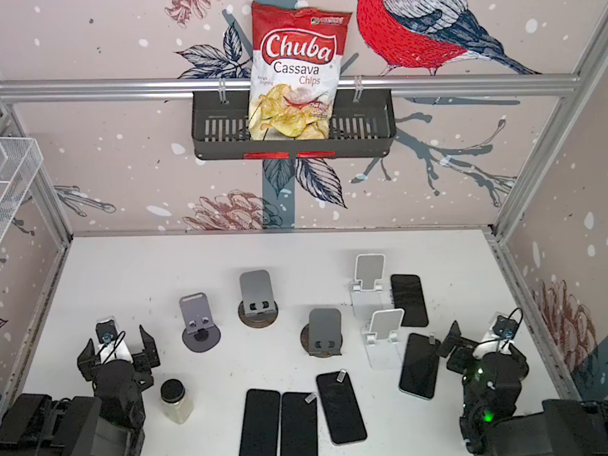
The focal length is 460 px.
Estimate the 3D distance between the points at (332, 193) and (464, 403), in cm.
63.0
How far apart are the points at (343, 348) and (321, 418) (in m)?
0.171
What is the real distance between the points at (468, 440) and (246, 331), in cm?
49.7
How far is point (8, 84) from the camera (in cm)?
94.1
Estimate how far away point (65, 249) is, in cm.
127.7
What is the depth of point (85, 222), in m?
1.248
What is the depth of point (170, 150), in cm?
109.5
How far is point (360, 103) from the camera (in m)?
0.965
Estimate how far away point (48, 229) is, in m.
1.214
